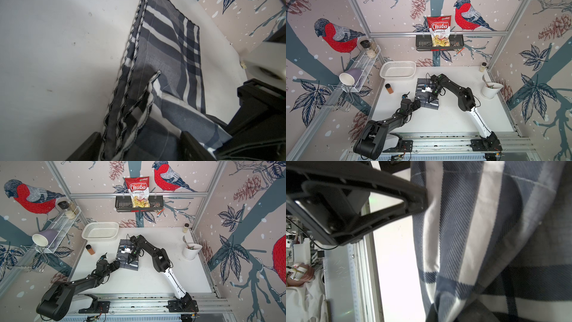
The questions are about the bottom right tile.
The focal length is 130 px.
[request] Camera view: the pillowcase @ (475,221) left or right of the gripper?
[reply] right
[request] How far above or below the gripper's pointing line is the pillowcase @ (475,221) in the wrist camera image?
[reply] up 6.3 centimeters
[request] How far off is the pillowcase @ (475,221) from whoever took this picture?
[reply] about 7.0 centimeters
